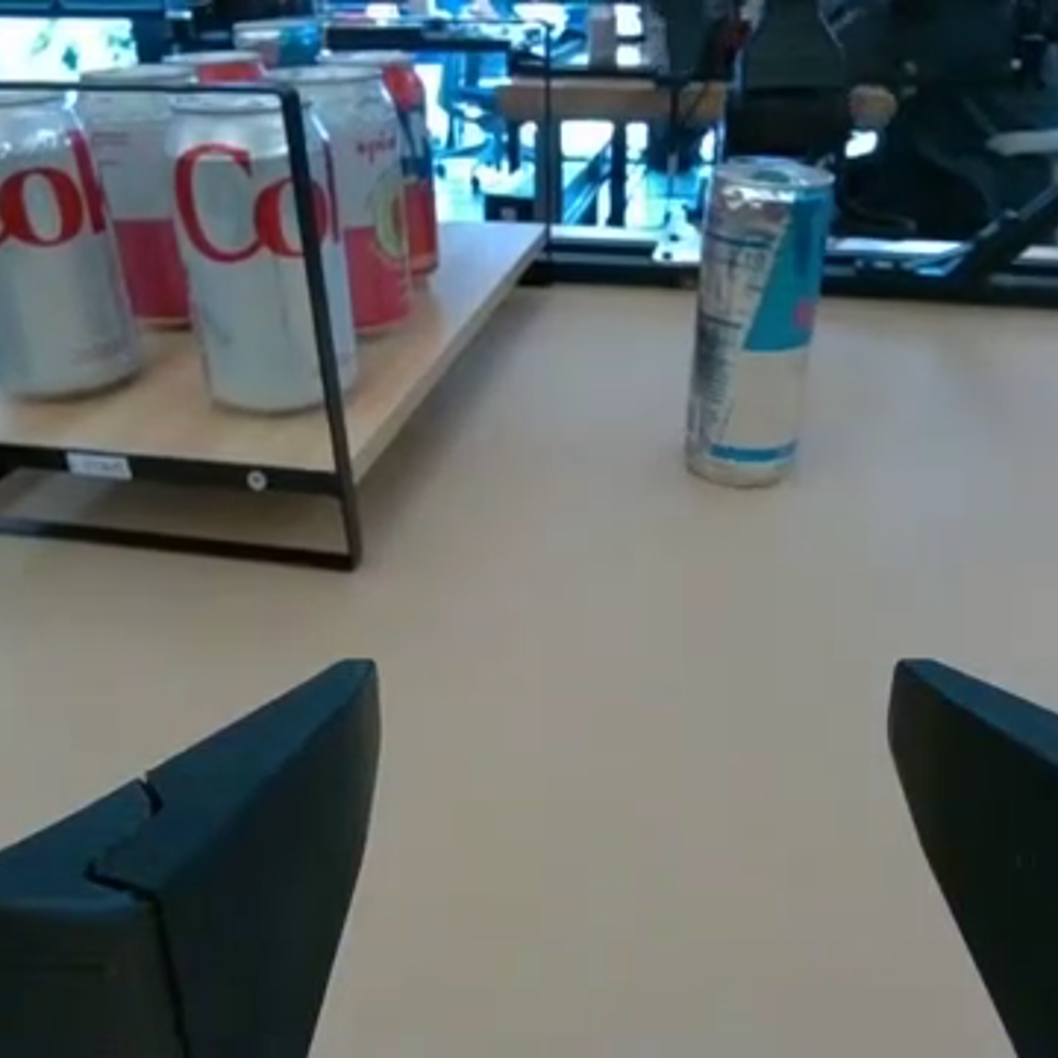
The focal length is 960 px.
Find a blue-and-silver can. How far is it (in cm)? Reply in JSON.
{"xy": [771, 195], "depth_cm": 38.7}
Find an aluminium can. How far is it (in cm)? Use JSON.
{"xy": [7, 163], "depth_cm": 36.6}
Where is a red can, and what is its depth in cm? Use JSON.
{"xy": [386, 60], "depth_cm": 48.7}
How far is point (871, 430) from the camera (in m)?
0.515
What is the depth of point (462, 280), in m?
0.582
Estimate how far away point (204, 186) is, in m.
0.356
